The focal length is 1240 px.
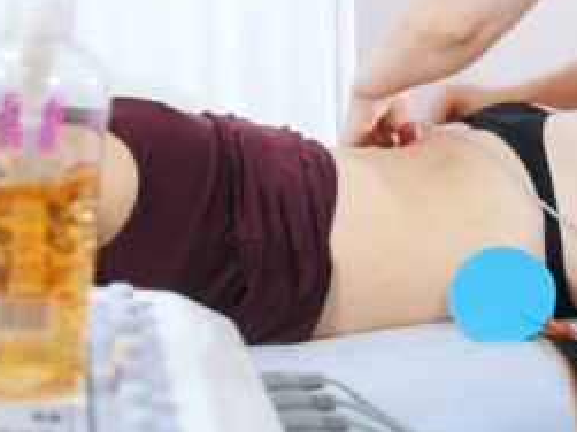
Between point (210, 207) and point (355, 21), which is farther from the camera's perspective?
point (355, 21)

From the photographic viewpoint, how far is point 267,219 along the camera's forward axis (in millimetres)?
1296

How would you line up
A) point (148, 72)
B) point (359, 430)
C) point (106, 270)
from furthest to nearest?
point (148, 72)
point (106, 270)
point (359, 430)

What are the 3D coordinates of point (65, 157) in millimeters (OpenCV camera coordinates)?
(-116, -31, 671)

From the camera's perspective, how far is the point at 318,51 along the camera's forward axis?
1996 mm

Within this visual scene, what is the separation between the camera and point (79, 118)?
2.31 ft

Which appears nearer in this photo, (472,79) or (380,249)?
(380,249)

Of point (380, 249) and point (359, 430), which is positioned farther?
point (380, 249)

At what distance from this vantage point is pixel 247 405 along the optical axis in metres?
0.63

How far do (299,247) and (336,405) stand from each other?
48cm

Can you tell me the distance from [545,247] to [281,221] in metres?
0.29

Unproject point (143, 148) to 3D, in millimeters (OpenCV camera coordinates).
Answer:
(-139, -66, 1239)

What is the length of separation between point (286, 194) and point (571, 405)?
1.29 feet

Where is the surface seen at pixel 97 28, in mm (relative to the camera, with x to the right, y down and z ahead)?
(-284, -281, 1921)

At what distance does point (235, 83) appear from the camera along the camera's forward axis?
6.50ft

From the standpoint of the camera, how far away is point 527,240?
1348 mm

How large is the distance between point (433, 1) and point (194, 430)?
0.74 m

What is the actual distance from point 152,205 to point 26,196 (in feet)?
1.98

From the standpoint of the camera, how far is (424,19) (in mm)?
1221

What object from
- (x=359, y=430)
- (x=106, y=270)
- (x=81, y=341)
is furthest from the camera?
(x=106, y=270)

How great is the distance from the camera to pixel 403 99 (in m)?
1.50

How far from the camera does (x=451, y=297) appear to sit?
1.27 m

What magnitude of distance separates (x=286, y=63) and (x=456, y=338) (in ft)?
2.78
